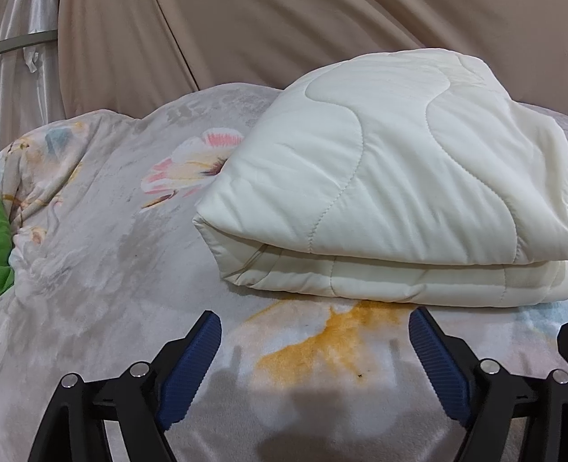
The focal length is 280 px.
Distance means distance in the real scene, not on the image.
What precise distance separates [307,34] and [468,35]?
0.319 m

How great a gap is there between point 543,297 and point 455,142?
0.409ft

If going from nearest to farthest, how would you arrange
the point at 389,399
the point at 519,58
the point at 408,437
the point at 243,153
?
the point at 408,437, the point at 389,399, the point at 243,153, the point at 519,58

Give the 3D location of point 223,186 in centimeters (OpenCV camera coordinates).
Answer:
(-4.1, -3.0, 18.1)

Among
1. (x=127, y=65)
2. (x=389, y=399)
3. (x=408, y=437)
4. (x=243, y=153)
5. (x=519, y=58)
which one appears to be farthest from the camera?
(x=127, y=65)

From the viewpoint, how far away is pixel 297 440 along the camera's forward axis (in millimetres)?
118

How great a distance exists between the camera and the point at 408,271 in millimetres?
155

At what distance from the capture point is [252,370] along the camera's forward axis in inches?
6.17

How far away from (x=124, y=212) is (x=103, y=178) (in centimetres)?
17.6

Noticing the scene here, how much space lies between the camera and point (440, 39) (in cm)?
37.4

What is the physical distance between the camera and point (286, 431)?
12.4 centimetres

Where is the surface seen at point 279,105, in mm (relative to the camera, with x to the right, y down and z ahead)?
(-6, -106, 220)

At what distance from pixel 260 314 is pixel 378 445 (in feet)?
0.383

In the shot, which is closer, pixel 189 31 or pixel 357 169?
pixel 357 169

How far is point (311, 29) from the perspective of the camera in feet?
1.397

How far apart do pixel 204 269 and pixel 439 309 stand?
18.9cm

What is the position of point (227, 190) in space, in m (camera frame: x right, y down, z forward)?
(-0.036, -0.026, 0.176)

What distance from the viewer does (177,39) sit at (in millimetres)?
478

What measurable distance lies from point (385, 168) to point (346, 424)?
142mm

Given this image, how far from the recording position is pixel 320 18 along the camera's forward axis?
40.5 centimetres

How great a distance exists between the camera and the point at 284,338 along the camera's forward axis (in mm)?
172

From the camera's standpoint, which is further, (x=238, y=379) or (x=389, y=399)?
(x=238, y=379)

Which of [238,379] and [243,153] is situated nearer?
[238,379]
